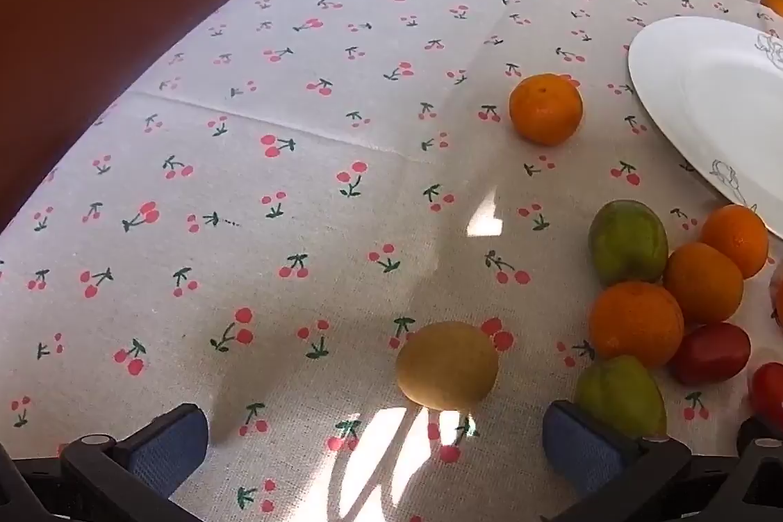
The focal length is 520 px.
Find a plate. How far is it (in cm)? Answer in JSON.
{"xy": [775, 133], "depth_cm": 21.2}
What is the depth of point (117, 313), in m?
0.185
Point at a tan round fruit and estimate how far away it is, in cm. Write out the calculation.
Pixel: (447, 368)
Opposite edges: (396, 363), (498, 367)
Size in pixels = sqrt((498 - 396)^2 + (367 - 363)^2) = 102 px
True size: about 3.0 cm
Distance from the camera = focal length * true size / size in pixels = 520 * 3.0 / 102 = 15.3 cm
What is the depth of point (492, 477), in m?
0.146
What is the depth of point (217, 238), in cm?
20.0
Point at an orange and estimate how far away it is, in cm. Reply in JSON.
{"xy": [636, 317], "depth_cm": 14.5}
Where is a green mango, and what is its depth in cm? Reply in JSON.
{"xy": [617, 390], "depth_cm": 13.4}
